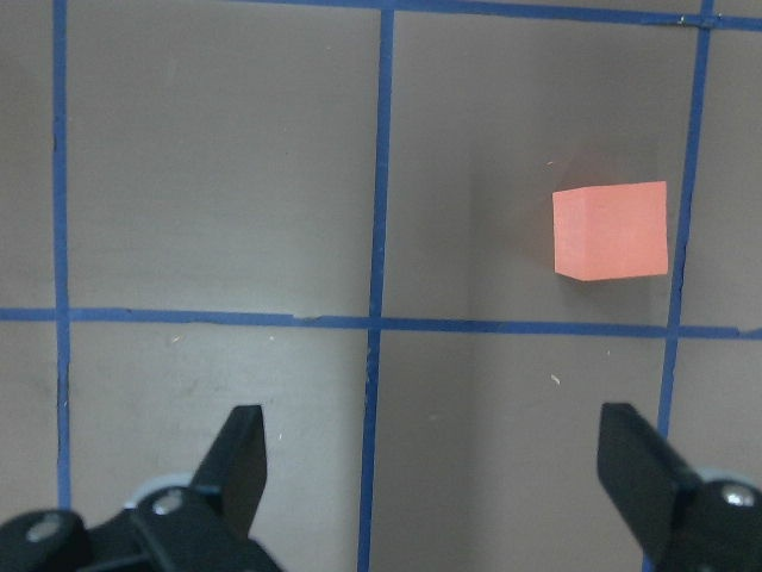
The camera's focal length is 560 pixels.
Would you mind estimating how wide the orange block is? It's about 0.078 m across.
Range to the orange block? 0.377 m, roughly.
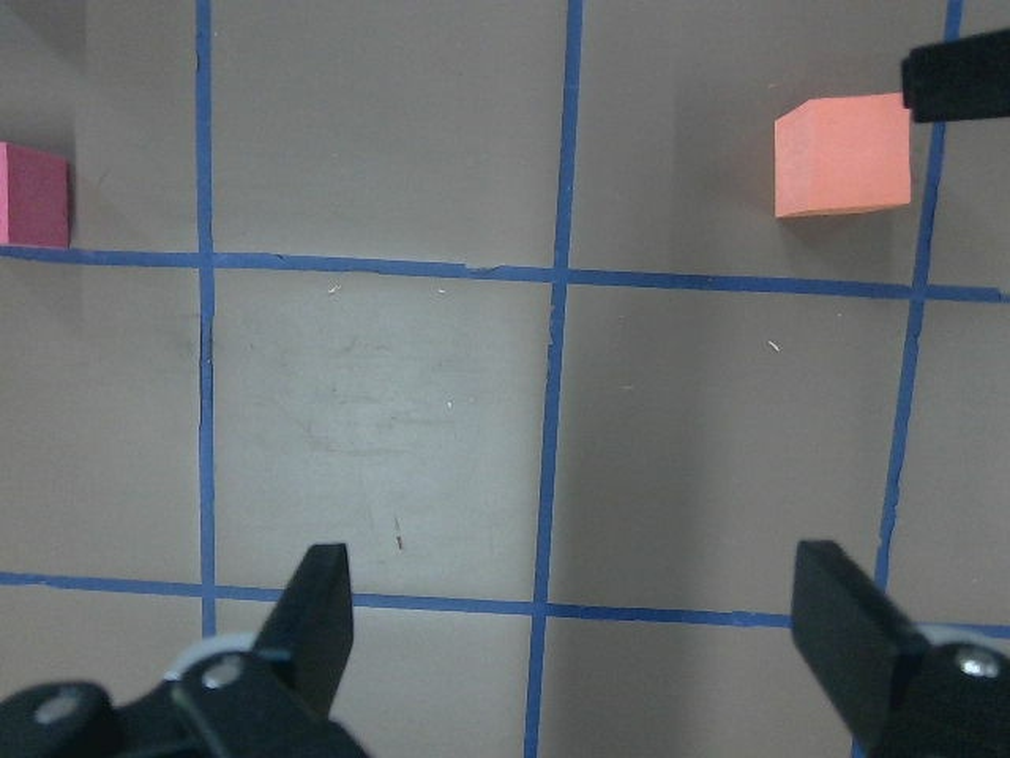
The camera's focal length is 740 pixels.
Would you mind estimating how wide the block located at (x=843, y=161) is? It's about 0.078 m across.
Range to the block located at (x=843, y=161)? 0.424 m, roughly.
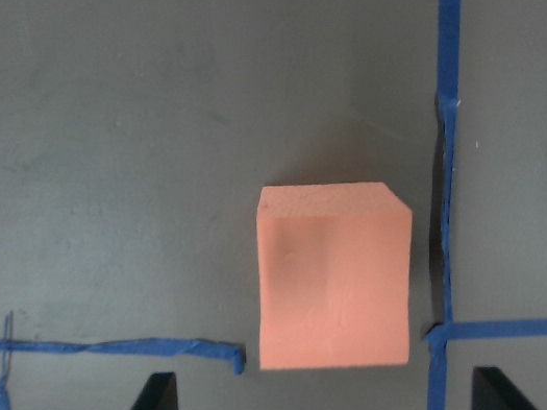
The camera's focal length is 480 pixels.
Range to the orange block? 0.179 m, roughly.
